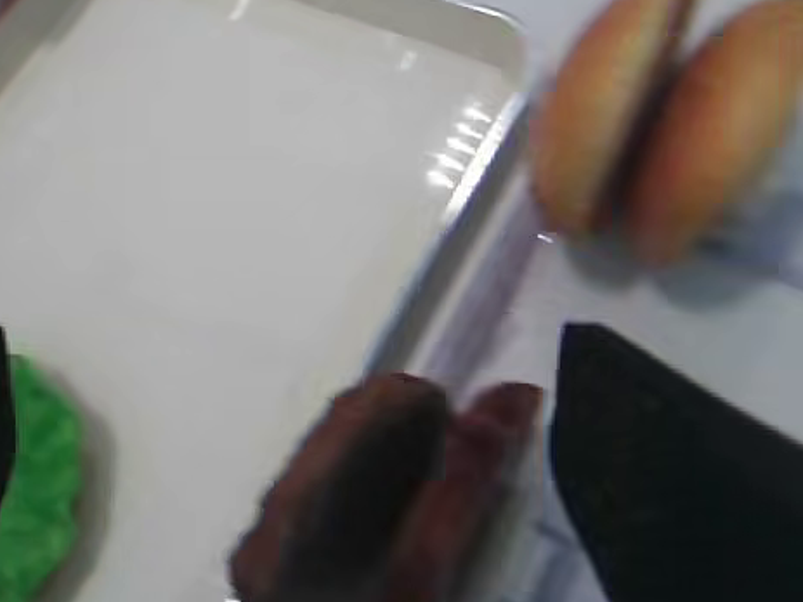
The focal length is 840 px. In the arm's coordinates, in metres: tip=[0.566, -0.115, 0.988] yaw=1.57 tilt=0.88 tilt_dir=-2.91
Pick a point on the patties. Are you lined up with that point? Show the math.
Patties: at (392, 517)
Where the gripper would land if it went straight down: (397, 494)
Gap right in the picture ≈ -0.002 m
Gap up in the picture ≈ -0.005 m
Picture right, in the arm's axes = (cos(yaw), sin(yaw)) = (cos(1.57), sin(1.57)) = (0.001, 1.000)
Picture up, in the arm's axes = (-sin(yaw), cos(yaw)) = (-1.000, 0.001)
Move = gap right · picture right + gap up · picture up = -0.002 · (0.001, 1.000) + (-0.005) · (-1.000, 0.001) = (0.005, -0.002) m
New position = tip + move = (0.566, -0.115) + (0.005, -0.002) = (0.571, -0.117) m
Length of the move = √(0.005² + (-0.002)²) = 0.005 m
Lined up (within 0.02 m)? 0.005 < 0.02, so yes
